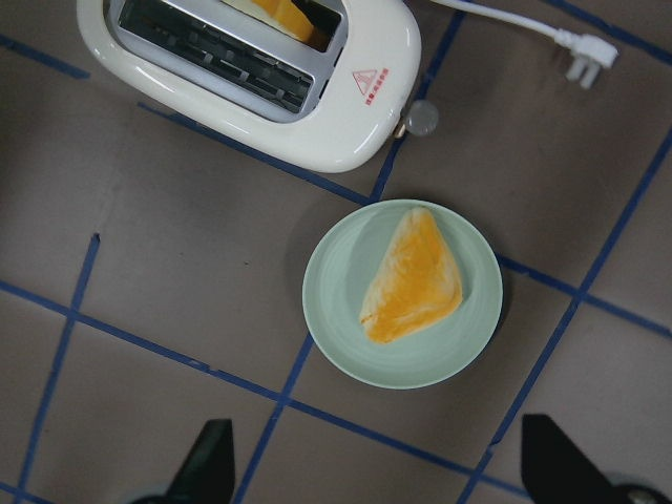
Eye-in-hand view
In this picture, how far from the camera is the surface at column 141, row 322 (metres)? Just the number. Answer: 0.520
Next, the distance between the surface at column 13, row 286 and the surface at column 317, row 161. I need it in metres. Just the number. Answer: 0.396
depth from camera for the surface at column 204, row 243
I need it in metres. Just the number. Answer: 0.499
Looking at this photo, is the surface at column 431, row 357 or the surface at column 317, row 161 farther from where the picture was taken? Answer: surface at column 431, row 357
Measure the straight-line distance from the surface at column 500, row 197 to the surface at column 204, row 243. I need it in metres. Just the number. Answer: 0.302
Any idea how far the surface at column 141, row 322 is from the surface at column 431, row 357 (metres)? Just the number. Answer: 0.310
